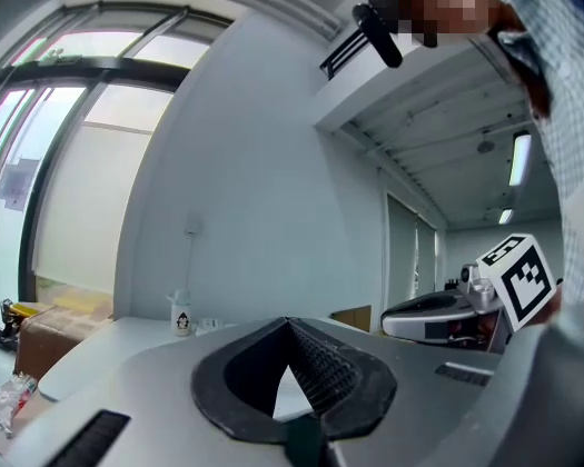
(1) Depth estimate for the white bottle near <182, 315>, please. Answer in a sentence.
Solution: From the lens, the white bottle near <182, 315> is about 21.0 inches away.
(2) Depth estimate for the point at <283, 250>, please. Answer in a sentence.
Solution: From the lens, the point at <283, 250> is about 42.6 inches away.
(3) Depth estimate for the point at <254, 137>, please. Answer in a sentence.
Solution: From the lens, the point at <254, 137> is about 41.9 inches away.
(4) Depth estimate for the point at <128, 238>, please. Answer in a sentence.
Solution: From the lens, the point at <128, 238> is about 24.1 inches away.
